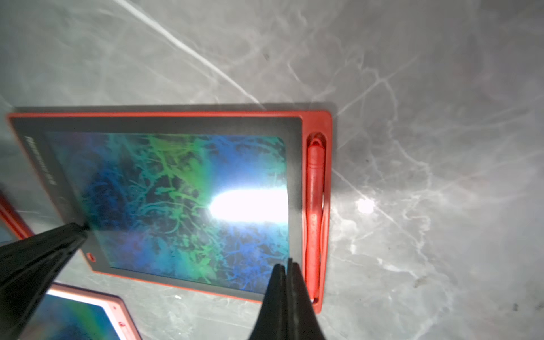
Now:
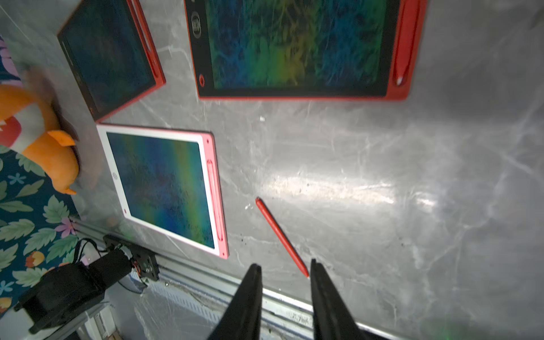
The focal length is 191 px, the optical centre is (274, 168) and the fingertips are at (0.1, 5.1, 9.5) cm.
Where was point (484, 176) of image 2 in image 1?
out of view
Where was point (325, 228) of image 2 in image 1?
out of view
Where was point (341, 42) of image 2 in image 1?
[249, 261]
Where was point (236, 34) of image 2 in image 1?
[124, 227]
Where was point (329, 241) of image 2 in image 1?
out of view
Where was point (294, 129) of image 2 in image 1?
[216, 310]
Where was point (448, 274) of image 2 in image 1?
out of view
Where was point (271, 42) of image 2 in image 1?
[171, 244]
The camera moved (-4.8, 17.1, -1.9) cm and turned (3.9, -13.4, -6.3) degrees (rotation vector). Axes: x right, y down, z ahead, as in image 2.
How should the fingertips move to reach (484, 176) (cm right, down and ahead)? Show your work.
Same point in image 1: out of view, so can't triangulate
Estimated depth ~ 14.4 cm
Right of the camera = (x - centre x) * depth / focal length = (484 - 274) * 14.4 / 191 = 15.8 cm
Down from the camera = (y - centre y) * depth / focal length = (176 - 168) * 14.4 / 191 = 0.6 cm
Offset = (right, down, depth) - fingertips = (15.8, 0.6, 14.4) - (0.1, 5.1, 9.5) = (15.7, -4.5, 4.9) cm
Between the fingers? no
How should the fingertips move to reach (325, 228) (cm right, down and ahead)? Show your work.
Same point in image 1: out of view, so can't triangulate
Estimated depth ~ 21.5 cm
Right of the camera ~ 5.8 cm
Down from the camera ~ 6.3 cm
Offset = (right, down, depth) - fingertips = (5.8, 6.3, 21.5) - (0.1, 5.1, 9.5) = (5.7, 1.2, 12.0) cm
Between the fingers? no
